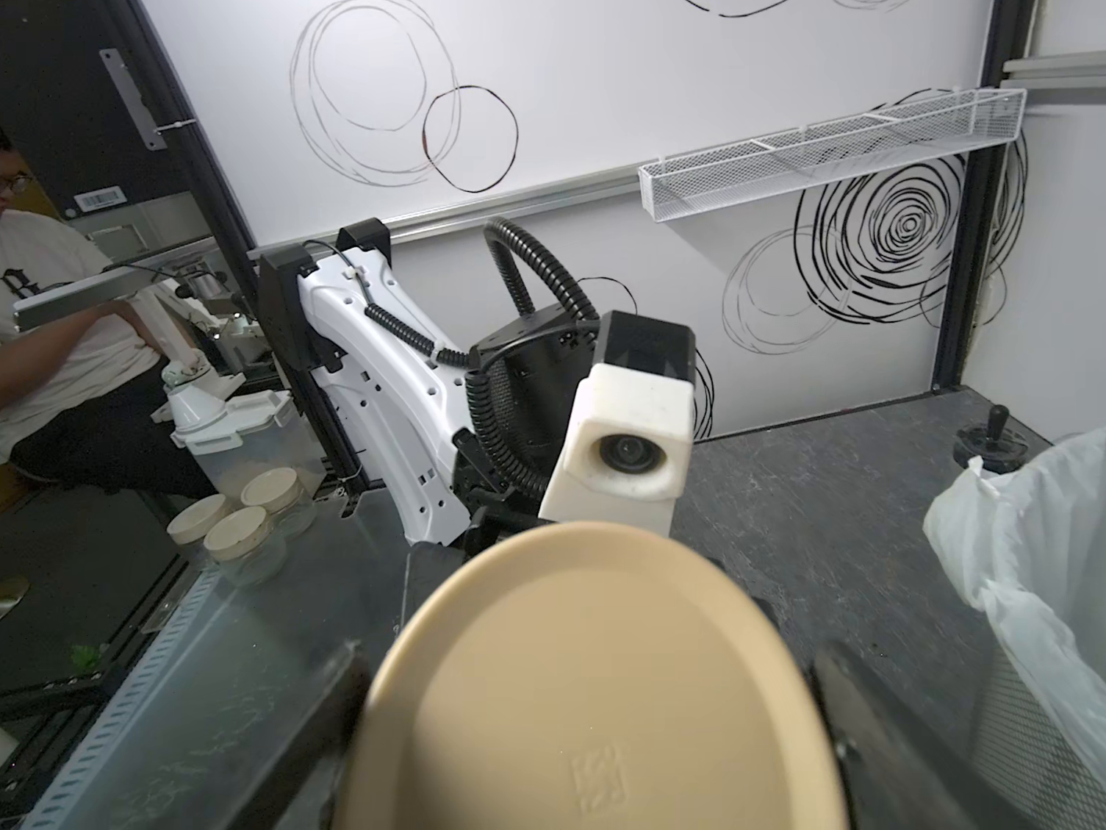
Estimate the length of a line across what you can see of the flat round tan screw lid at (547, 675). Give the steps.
Actual size ≈ 6.9 cm
Edges: (376, 675), (802, 675)
Size in pixels = 802 − 376 = 426 px
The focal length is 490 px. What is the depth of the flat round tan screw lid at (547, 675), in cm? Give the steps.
Depth = focal length × actual size / size in pixels = 490 × 6.9 / 426 = 7.9 cm
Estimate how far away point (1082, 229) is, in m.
0.599
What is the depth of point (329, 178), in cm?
64.5
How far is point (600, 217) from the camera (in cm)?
69.6
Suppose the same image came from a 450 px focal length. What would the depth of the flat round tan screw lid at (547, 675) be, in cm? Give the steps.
Depth = focal length × actual size / size in pixels = 450 × 6.9 / 426 = 7.3 cm
